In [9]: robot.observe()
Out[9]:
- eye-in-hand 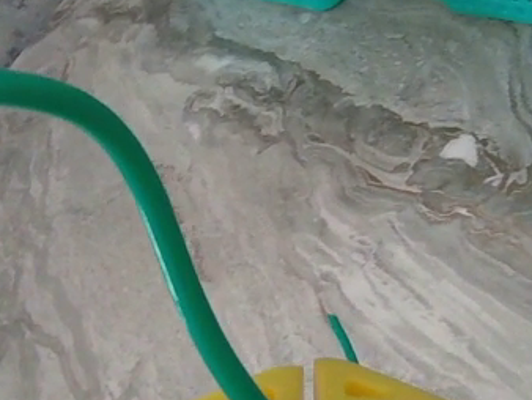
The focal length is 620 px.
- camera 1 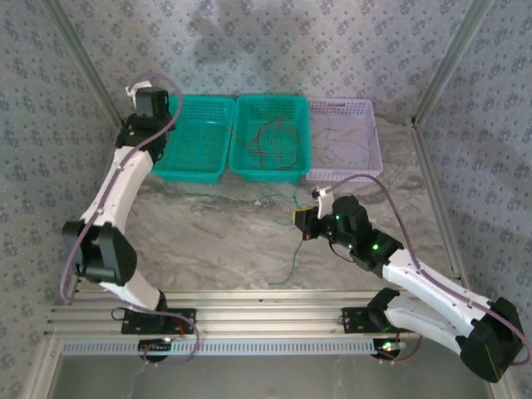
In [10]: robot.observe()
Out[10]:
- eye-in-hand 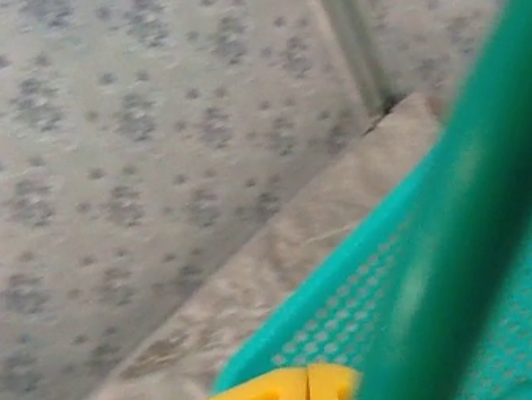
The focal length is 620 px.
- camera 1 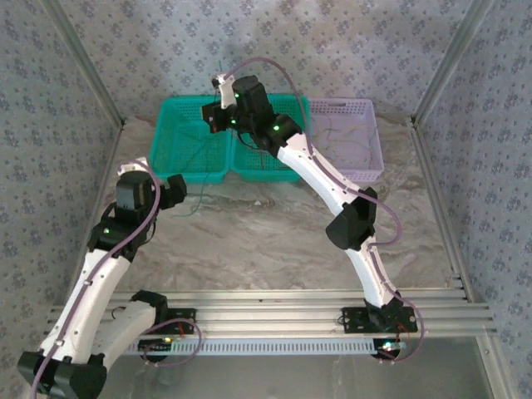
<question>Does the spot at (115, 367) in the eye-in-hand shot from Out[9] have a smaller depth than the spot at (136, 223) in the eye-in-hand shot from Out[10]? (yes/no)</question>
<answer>Yes</answer>
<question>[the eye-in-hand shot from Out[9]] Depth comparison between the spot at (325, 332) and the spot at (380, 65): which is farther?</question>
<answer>spot at (380, 65)</answer>
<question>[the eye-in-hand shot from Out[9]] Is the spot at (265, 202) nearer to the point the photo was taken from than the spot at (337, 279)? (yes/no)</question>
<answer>No</answer>
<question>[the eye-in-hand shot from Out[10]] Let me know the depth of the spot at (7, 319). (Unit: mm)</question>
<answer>568</answer>
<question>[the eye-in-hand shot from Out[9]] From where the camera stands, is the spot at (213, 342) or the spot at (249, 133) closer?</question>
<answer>spot at (213, 342)</answer>
